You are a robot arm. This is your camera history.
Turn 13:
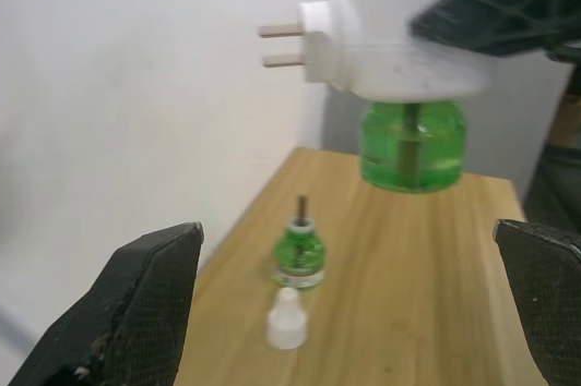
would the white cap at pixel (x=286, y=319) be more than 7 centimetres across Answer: No
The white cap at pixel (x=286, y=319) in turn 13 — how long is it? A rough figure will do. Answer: 4 centimetres
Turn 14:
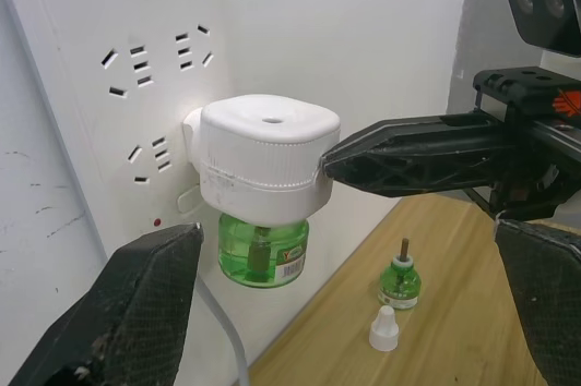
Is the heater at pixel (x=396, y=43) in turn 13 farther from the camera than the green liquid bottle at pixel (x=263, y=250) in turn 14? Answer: No
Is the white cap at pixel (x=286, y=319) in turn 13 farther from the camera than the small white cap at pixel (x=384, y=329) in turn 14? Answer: No
